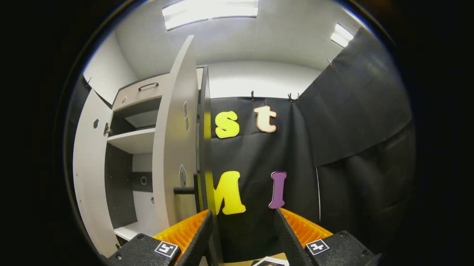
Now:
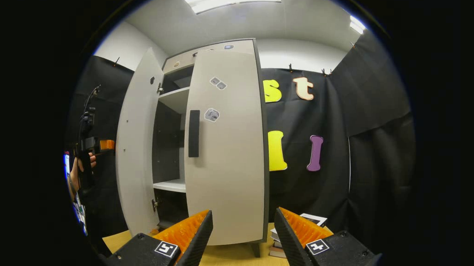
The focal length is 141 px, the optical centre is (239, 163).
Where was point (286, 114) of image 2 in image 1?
[244, 151]
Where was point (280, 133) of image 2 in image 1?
[237, 174]
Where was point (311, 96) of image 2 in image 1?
[273, 127]
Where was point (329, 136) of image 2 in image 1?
[293, 169]
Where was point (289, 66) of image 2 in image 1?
[251, 93]
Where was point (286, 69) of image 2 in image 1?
[247, 98]
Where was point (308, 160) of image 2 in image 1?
[269, 198]
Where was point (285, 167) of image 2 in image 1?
[243, 209]
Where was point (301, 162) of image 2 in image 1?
[261, 203]
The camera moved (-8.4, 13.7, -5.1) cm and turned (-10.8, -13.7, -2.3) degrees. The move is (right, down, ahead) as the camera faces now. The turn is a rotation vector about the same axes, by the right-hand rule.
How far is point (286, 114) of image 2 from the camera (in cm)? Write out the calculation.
Same point in image 1: (244, 151)
Lens distortion: too large to triangulate
Depth by eye ≈ 85.1 cm
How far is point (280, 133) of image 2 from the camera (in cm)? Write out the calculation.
Same point in image 1: (237, 174)
Lens distortion: too large to triangulate
Depth by eye ≈ 85.9 cm
